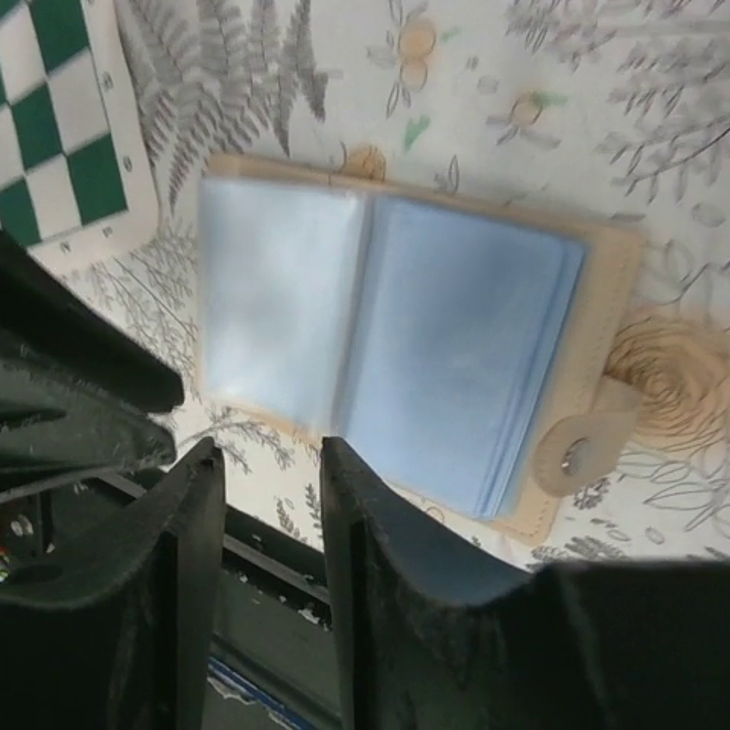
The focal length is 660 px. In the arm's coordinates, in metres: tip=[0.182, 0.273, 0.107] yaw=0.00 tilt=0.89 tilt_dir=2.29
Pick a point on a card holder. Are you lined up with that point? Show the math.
Card holder: at (584, 422)
Where the gripper would land if lowered vertically: (445, 375)
Error right in the image ≈ 0.051 m
Error up in the image ≈ 0.002 m
Image right, in the arm's axes = (cos(yaw), sin(yaw)) = (cos(0.00), sin(0.00)) = (1.000, 0.000)
Image up, in the arm's axes = (-sin(yaw), cos(yaw)) = (0.000, 1.000)
Move = error right × image right + error up × image up = 0.051 × (1.000, 0.000) + 0.002 × (0.000, 1.000) = (0.051, 0.002) m
Goal = tip + move = (0.182, 0.273) + (0.051, 0.002) = (0.233, 0.275) m
Distance to move = √(0.051² + 0.002²) = 0.051 m
Lined up (within 0.02 m)? 0.051 ≥ 0.02, so no
